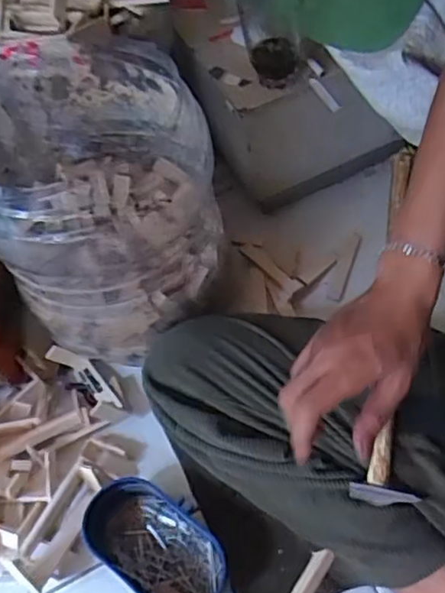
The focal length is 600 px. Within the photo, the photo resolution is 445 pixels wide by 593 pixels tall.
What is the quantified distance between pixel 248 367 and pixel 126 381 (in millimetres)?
211

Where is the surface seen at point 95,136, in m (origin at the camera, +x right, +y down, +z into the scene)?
(-0.147, -0.189, 0.730)

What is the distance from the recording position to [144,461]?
0.69 m

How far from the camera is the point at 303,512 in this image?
1.851 ft

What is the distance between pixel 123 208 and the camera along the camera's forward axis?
28.65 inches

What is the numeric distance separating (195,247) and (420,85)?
1.042 feet

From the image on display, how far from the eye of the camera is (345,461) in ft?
1.84

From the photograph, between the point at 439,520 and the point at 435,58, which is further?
the point at 435,58

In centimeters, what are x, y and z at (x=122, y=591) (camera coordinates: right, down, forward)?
(-9.5, 28.9, 60.5)

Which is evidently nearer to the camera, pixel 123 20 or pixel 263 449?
pixel 263 449

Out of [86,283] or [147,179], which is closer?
[86,283]

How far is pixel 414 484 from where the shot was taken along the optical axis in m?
0.53

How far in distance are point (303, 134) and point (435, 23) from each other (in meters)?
0.20

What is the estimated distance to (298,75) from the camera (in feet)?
2.29

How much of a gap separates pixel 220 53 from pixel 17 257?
0.37 meters

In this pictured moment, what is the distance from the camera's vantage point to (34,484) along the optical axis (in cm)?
67.2

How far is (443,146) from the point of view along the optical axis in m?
0.45

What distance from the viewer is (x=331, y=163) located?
2.692 ft

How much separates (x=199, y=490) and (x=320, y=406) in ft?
0.92

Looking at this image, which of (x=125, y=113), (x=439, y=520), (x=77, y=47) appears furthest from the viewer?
(x=125, y=113)

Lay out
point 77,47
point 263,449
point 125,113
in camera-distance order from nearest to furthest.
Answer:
point 263,449, point 77,47, point 125,113

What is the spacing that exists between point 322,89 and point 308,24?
0.07 metres

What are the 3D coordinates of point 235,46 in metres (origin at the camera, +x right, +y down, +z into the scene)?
(0.019, -0.312, 0.753)
